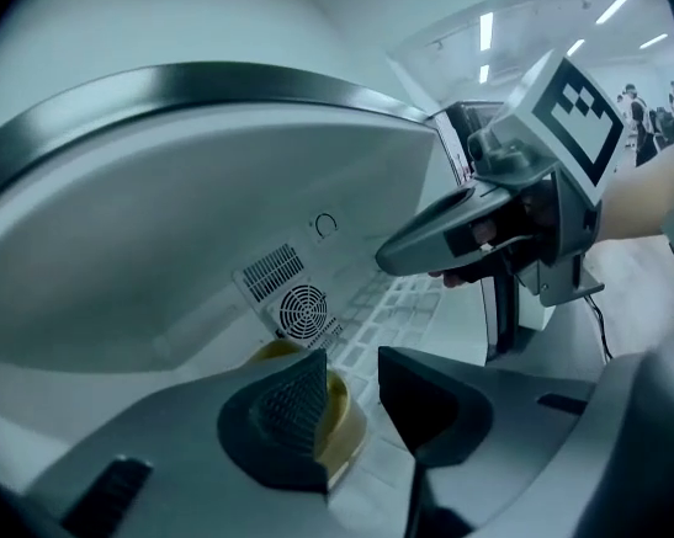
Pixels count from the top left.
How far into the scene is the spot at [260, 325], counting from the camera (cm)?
23.9 centimeters.
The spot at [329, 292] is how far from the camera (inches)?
Around 12.3 inches.
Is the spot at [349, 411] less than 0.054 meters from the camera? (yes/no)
No.
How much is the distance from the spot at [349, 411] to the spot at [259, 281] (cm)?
Somewhere around 19.4 centimeters.
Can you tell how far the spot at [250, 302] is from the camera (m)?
Looks like 0.235 meters.
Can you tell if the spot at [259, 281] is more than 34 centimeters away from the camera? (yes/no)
No.
